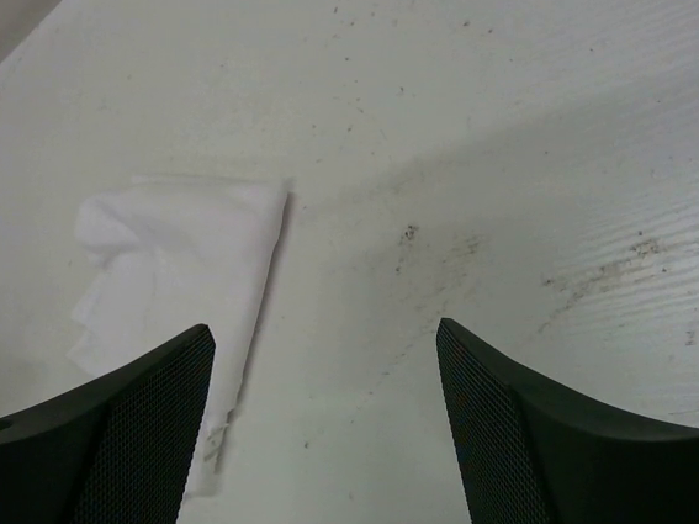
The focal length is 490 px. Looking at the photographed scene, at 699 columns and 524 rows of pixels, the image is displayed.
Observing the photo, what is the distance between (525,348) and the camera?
0.192 meters

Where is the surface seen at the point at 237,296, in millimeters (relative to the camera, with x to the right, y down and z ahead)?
(-66, 20, 284)

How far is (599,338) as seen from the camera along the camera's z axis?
7.03 inches

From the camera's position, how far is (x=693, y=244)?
0.555 ft

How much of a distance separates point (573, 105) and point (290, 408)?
0.193m

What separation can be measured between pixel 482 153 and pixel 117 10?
0.439 meters

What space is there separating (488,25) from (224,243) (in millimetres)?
180

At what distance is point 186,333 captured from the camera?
0.133 metres

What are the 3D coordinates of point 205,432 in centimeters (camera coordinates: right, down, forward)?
(-8.4, 9.9, 27.8)

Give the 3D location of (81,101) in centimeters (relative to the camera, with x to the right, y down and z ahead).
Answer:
(-26.8, -16.1, 47.8)

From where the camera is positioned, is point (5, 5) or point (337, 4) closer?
point (337, 4)

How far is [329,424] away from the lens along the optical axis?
0.768ft

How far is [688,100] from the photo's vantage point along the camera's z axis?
18.0 centimetres

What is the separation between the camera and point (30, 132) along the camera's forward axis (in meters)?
0.541

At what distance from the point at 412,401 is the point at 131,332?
222 mm

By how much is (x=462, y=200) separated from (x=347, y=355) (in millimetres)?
92

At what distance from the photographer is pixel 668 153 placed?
0.179 meters

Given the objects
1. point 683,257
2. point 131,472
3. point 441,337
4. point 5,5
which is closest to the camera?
point 131,472

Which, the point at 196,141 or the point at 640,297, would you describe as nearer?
the point at 640,297

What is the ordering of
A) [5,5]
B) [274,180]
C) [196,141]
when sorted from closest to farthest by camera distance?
[274,180] → [196,141] → [5,5]

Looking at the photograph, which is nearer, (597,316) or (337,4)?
(597,316)

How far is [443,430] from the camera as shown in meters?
0.203

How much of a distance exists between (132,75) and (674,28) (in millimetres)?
409
